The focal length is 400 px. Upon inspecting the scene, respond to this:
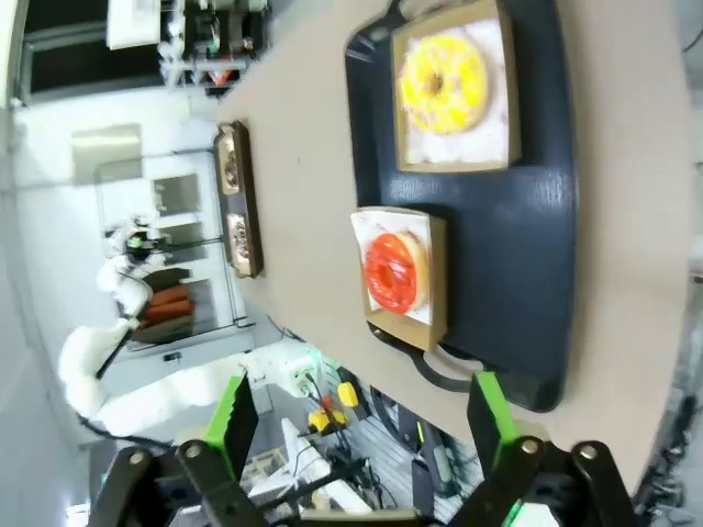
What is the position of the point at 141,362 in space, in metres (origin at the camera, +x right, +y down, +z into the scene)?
(-2.349, 1.003, 3.927)

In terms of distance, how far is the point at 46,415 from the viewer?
9.626 feet

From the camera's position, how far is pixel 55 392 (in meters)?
3.41

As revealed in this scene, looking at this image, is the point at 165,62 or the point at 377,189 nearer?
the point at 377,189

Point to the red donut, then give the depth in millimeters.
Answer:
[392, 272], 435 millimeters

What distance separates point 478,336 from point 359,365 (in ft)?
0.91

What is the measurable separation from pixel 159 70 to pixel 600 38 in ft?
15.58

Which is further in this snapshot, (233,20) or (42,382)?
(42,382)

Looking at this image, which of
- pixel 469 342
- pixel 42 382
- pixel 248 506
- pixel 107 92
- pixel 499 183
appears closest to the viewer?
pixel 248 506

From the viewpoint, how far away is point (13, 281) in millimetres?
2895

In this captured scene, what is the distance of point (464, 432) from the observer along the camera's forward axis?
1.429 feet

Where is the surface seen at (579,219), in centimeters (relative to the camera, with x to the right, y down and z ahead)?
(17.5, -4.1, 27.2)

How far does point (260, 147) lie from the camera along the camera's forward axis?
821 millimetres

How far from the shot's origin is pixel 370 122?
1.514 ft

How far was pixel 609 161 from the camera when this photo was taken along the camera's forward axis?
241 mm

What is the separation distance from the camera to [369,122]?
461 mm

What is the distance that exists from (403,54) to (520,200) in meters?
0.18

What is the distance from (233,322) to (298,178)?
4.03m
